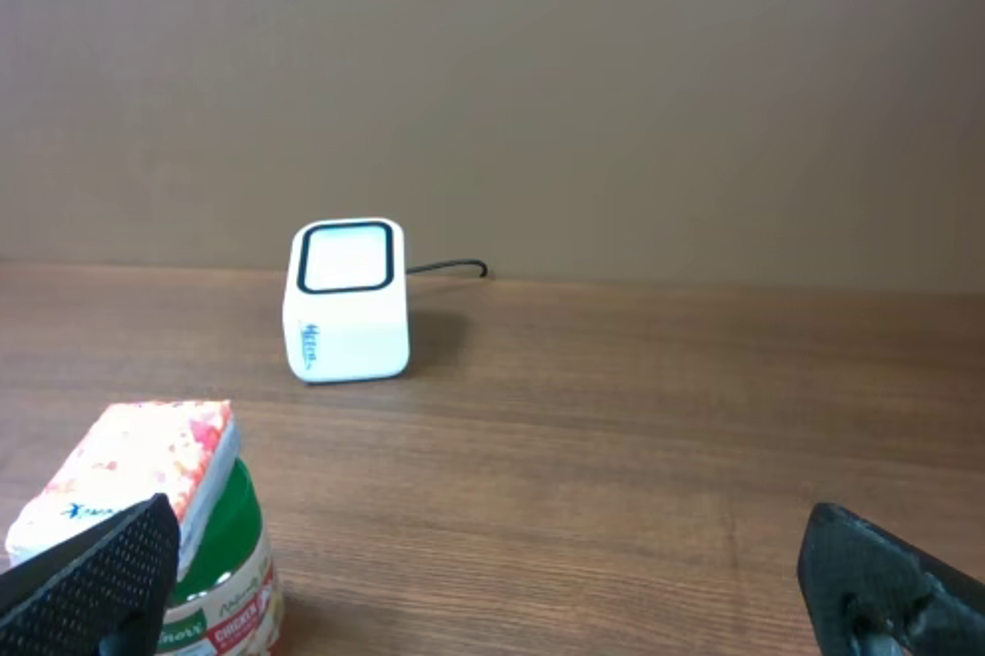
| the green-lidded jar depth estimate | 24.4 centimeters |
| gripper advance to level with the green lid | 11.4 centimeters |
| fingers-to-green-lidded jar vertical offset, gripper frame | Down 14.2 centimeters |
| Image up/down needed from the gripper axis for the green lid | Down |
